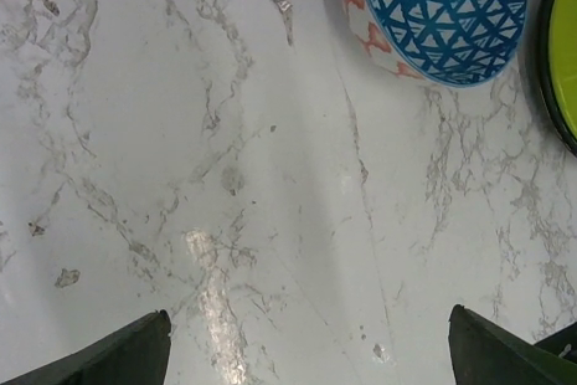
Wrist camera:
(1) is the small blue patterned bowl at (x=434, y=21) on the gripper's right side
Return a boolean.
Solution: True
(2) Depth to the small blue patterned bowl, please. (in inches) Digits only.
Solution: 11.8
